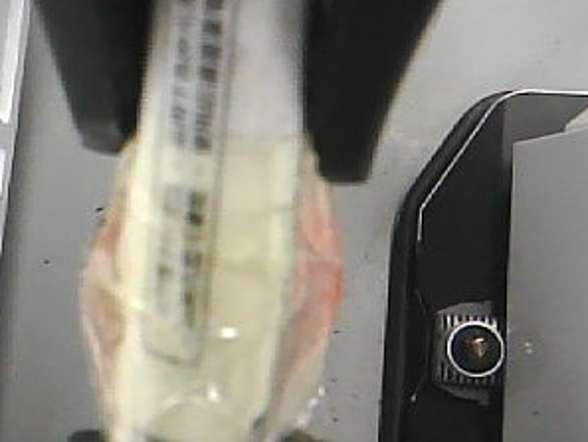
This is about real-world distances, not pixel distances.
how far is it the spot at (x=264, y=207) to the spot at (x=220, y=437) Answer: approx. 24mm
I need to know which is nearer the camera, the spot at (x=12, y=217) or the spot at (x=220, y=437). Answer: the spot at (x=220, y=437)
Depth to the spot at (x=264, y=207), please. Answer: approx. 85mm
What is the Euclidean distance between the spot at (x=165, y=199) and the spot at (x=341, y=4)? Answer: approx. 23mm
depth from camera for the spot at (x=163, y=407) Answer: approx. 92mm
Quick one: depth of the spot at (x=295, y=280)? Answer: approx. 94mm
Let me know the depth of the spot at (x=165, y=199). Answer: approx. 84mm
